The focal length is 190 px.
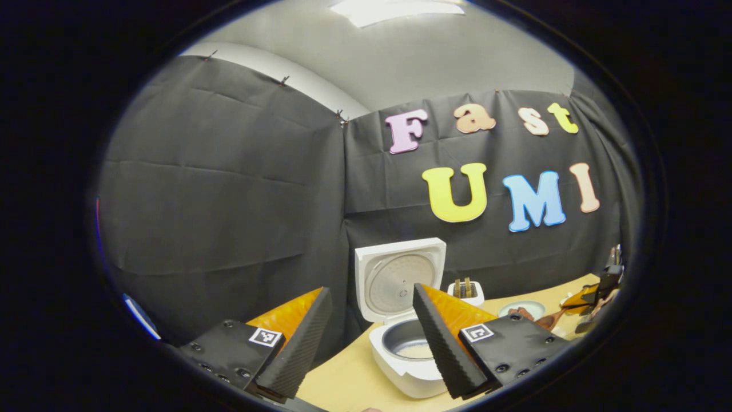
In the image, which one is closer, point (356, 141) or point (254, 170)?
point (254, 170)

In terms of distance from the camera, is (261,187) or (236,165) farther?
(261,187)

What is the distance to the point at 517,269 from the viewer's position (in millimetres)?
624

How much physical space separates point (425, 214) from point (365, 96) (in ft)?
9.295

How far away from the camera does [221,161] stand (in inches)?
21.17

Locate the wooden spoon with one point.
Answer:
(549, 319)

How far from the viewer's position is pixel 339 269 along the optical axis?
1070 mm

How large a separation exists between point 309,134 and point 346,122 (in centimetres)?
47.8

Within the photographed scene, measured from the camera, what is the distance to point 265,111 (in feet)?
2.421

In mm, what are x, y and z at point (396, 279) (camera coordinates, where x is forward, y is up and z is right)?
(431, -211, 74)

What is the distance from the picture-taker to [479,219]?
2.546 feet

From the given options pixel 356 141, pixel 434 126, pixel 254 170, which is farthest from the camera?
pixel 356 141

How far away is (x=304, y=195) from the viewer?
37.29 inches

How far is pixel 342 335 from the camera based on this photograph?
0.931 m

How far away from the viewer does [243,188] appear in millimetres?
634

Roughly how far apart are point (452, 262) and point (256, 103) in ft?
4.544

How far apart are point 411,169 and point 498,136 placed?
1.892 feet

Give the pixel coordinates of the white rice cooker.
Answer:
(407, 366)

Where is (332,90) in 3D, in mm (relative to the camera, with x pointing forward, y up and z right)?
(2335, 2134, -558)
